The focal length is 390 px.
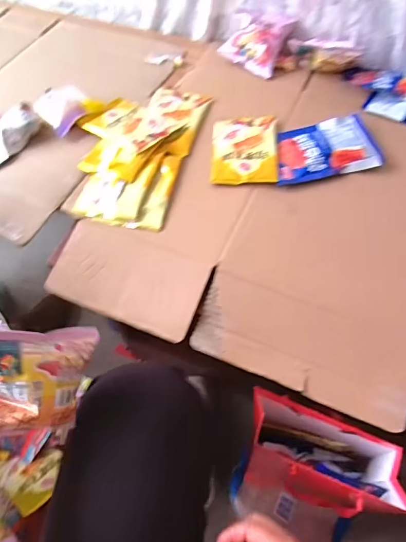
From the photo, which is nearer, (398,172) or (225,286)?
(225,286)

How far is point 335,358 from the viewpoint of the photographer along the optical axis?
1.634 feet

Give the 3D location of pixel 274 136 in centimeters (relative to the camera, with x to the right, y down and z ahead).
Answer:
(11.8, -22.3, 65.1)

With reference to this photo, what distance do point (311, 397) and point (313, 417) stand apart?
0.057m

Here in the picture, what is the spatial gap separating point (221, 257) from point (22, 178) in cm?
35.9

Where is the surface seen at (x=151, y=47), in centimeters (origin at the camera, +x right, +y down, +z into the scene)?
(-10.6, -45.9, 80.8)

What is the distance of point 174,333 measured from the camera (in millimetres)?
519

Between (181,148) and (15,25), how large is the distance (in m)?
0.561

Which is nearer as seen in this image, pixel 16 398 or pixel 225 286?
pixel 16 398

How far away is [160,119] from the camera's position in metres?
0.674

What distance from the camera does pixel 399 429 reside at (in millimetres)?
449

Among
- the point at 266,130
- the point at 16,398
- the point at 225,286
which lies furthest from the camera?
the point at 266,130

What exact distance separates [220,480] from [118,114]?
73.1 centimetres

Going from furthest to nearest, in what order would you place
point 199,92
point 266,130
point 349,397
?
1. point 199,92
2. point 266,130
3. point 349,397

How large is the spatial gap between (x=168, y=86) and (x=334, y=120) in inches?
12.34

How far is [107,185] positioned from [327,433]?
0.475 m

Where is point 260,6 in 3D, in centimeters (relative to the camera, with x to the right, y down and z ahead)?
(11.0, -50.5, 75.3)

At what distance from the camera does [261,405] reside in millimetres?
534

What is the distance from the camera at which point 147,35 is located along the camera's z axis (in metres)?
0.829

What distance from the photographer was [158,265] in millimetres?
562

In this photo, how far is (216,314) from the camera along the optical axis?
1.712 feet

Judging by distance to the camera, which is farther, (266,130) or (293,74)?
(293,74)

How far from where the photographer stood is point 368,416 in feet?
1.514
